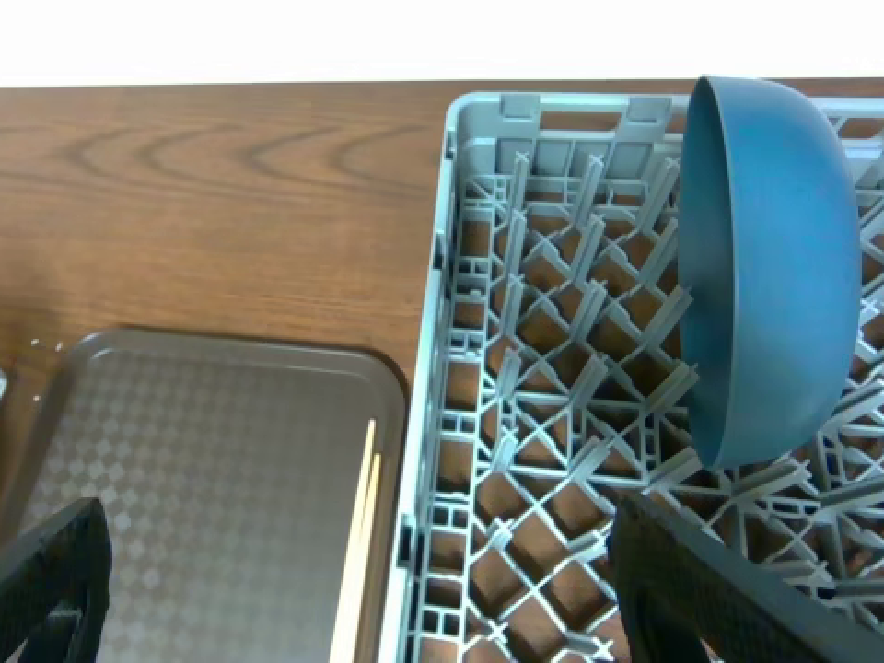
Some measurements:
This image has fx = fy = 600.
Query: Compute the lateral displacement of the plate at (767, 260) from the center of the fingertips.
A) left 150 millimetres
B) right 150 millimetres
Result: B) right 150 millimetres
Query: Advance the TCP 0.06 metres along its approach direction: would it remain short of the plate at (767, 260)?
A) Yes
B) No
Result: A) Yes
